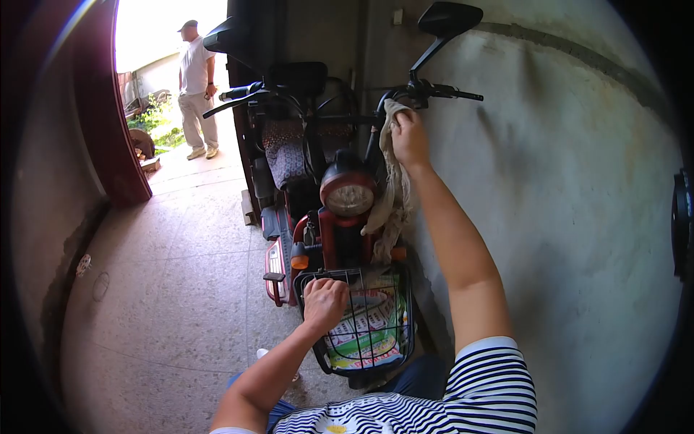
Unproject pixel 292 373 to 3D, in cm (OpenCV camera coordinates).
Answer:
(-10.3, 26.8, 32.5)

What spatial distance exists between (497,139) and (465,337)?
468 millimetres

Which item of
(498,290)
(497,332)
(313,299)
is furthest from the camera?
(313,299)

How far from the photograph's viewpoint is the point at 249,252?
1250 mm

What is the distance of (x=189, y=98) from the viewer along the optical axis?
1631mm

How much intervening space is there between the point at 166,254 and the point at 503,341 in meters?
1.770

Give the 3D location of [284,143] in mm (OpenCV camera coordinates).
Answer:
(-313, -388, 979)

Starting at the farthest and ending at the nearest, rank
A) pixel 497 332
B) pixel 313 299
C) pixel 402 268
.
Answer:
1. pixel 402 268
2. pixel 313 299
3. pixel 497 332

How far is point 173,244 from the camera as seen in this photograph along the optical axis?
4.041ft

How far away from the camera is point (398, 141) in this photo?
1.152 feet

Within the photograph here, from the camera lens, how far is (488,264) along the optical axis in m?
0.257

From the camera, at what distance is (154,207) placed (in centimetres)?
146.8

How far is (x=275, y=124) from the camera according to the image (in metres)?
1.107

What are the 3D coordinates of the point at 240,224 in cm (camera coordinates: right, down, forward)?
(-75.1, -0.2, 139.9)

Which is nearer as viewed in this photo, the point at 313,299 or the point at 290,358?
the point at 290,358

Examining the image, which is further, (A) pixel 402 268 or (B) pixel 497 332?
(A) pixel 402 268

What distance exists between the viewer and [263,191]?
123.5 centimetres

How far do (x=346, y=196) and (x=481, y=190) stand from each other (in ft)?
1.203

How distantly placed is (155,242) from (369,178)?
1.757 m

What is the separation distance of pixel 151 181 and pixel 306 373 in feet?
8.528

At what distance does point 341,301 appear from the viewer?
16.04 inches

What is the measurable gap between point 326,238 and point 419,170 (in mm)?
277

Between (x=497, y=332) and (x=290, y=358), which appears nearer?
(x=497, y=332)
